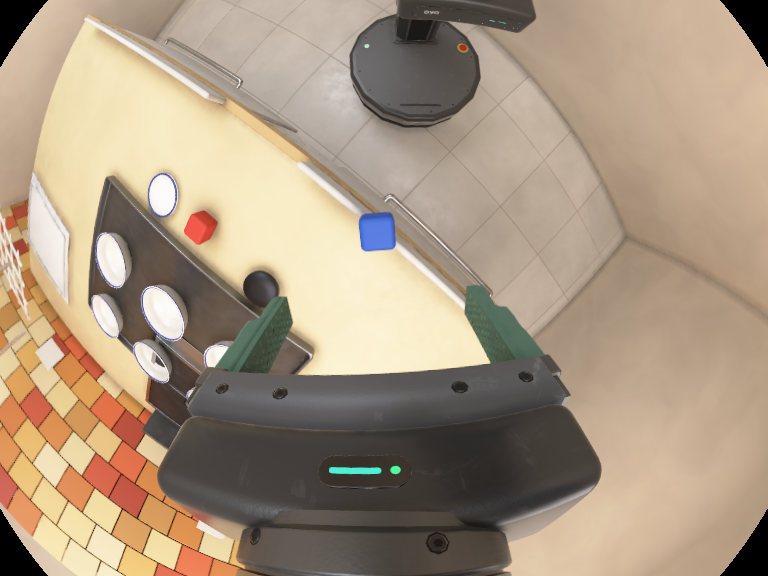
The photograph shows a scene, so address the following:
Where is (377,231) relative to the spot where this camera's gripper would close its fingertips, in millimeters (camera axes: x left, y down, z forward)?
(4, -88, 196)

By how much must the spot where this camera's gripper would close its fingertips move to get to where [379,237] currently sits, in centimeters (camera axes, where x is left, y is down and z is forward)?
(0.2, -8.0, 19.9)

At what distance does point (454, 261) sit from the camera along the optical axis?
1.434 metres

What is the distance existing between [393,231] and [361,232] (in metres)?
0.044

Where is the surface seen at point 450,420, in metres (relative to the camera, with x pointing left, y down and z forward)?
(-0.016, 0.032, 0.058)

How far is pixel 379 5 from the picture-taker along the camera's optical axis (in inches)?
32.45

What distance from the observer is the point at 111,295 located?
20.27 inches

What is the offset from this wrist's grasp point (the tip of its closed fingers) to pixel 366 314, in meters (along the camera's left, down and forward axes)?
(0.032, 0.044, 0.387)

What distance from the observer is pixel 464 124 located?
1.126 meters

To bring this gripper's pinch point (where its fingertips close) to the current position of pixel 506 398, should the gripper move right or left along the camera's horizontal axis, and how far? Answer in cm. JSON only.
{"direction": "right", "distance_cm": 3.7}

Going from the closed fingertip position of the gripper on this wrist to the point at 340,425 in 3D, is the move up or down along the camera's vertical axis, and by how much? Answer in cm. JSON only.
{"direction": "down", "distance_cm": 2.3}

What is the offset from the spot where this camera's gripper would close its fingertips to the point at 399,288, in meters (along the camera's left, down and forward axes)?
(-0.035, -0.010, 0.364)

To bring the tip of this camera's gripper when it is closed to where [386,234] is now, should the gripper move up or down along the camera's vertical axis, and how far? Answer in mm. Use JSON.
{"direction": "up", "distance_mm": 84}

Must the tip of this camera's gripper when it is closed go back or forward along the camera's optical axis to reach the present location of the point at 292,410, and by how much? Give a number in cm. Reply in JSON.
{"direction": "back", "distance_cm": 10.1}

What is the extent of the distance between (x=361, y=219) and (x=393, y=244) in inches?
2.22

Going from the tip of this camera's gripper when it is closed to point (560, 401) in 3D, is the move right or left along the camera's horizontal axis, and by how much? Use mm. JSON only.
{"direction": "right", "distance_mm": 54}

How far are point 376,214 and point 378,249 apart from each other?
0.051 meters

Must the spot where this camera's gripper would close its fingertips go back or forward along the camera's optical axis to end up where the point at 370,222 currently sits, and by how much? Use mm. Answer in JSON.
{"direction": "forward", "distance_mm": 191}

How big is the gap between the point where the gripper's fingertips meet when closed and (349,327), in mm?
413

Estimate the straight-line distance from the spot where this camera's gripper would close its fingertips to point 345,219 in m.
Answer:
0.340
